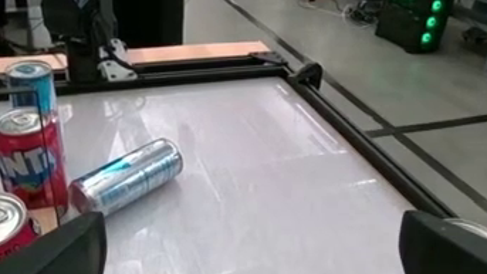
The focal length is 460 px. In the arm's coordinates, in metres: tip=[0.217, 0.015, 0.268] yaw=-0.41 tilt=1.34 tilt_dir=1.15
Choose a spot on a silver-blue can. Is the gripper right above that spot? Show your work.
Silver-blue can: pixel (114, 185)
Spot straight below the gripper: below the picture
Offset right in the picture ~ -0.110 m
Offset up in the picture ~ 0.324 m
Picture right, in the arm's axes = (cos(yaw), sin(yaw)) = (cos(-0.41), sin(-0.41)) = (0.917, -0.399)
Picture up, in the arm's axes = (-sin(yaw), cos(yaw)) = (0.399, 0.917)
Move = offset right * picture right + offset up * picture up = -0.110 * (0.917, -0.399) + 0.324 * (0.399, 0.917) = (0.028, 0.341) m
New position = tip + move = (0.217, 0.015) + (0.028, 0.341) = (0.245, 0.356) m
Distance to move = sqrt(0.028**2 + 0.341**2) = 0.342 m
Lined up (within 0.02 m)? 0.342 >= 0.02, so no
